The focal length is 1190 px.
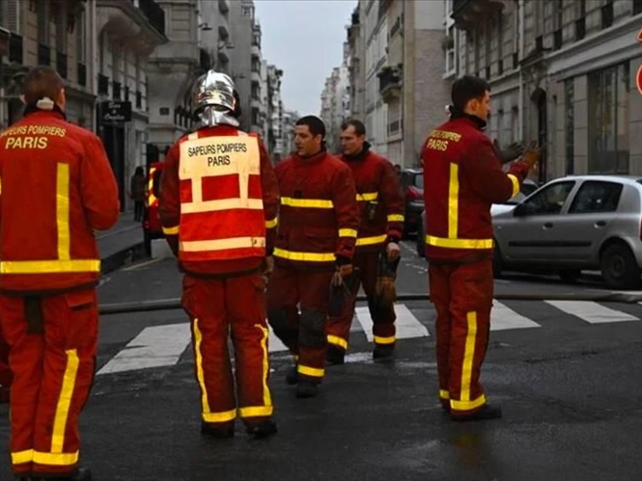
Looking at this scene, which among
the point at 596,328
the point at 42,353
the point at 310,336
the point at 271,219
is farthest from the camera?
the point at 596,328

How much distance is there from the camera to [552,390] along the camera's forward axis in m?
7.56

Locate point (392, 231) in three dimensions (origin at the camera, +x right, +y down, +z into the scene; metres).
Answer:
(0.53, -0.06, 8.75)

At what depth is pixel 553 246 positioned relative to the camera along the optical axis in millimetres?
15944

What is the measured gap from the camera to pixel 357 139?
872 cm

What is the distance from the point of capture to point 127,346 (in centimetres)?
983

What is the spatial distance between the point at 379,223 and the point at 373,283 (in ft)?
1.50

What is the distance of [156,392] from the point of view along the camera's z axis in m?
7.70

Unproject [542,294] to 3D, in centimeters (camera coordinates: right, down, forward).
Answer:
(251, 61, 1345)

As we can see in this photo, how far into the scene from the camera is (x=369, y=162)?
348 inches

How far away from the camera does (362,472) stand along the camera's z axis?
561 centimetres

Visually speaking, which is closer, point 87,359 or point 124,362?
point 87,359

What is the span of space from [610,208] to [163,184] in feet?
32.5

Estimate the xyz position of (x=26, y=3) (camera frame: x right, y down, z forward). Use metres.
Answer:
(-6.96, -5.62, 28.43)

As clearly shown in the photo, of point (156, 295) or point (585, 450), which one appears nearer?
point (585, 450)

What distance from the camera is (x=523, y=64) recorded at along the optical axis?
35.0 metres

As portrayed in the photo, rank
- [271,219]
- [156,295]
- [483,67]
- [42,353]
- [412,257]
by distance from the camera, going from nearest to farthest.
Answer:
[42,353] → [271,219] → [156,295] → [412,257] → [483,67]

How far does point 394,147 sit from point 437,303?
68.0m

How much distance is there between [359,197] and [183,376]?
1.82 m

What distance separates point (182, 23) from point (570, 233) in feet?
145

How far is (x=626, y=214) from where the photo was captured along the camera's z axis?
14883 mm

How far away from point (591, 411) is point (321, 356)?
1.74m

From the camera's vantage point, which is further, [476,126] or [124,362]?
[124,362]
